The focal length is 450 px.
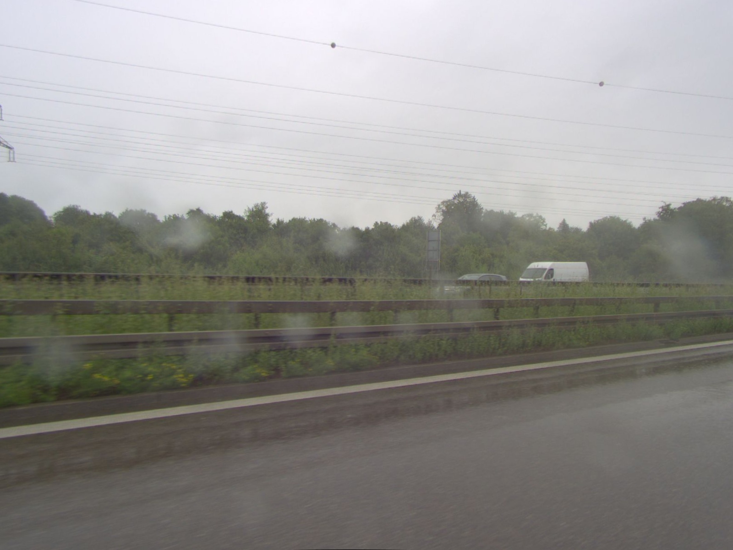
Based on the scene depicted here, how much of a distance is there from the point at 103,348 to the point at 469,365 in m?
6.19

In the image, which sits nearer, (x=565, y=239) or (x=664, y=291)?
(x=664, y=291)

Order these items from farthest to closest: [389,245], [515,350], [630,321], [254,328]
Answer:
[389,245]
[630,321]
[515,350]
[254,328]

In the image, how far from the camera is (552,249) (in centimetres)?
7124

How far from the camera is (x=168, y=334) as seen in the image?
597 cm

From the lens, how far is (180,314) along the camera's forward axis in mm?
6566

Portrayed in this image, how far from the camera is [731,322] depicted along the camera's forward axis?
15.0 metres

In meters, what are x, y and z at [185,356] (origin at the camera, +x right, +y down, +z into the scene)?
(-2.43, 1.05, 5.97)

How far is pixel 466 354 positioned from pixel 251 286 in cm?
434

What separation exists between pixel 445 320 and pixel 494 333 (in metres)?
1.38

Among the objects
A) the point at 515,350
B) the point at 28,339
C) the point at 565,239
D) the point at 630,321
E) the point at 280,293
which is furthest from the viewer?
the point at 565,239

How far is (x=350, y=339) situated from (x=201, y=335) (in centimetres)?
237

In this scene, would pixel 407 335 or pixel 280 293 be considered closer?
pixel 407 335

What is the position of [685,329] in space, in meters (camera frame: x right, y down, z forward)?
(9.22, 1.53, 13.36)

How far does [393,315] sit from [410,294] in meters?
2.06

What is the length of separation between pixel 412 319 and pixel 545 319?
3.40m

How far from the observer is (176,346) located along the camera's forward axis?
19.7ft

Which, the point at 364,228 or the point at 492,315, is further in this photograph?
the point at 364,228

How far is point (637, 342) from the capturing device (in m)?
11.9

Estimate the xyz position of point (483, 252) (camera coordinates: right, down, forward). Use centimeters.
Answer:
(1608, -296, 6266)

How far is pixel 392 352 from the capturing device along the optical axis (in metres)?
7.79

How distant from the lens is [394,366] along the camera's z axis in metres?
7.61

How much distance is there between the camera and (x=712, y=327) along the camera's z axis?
14.3 metres
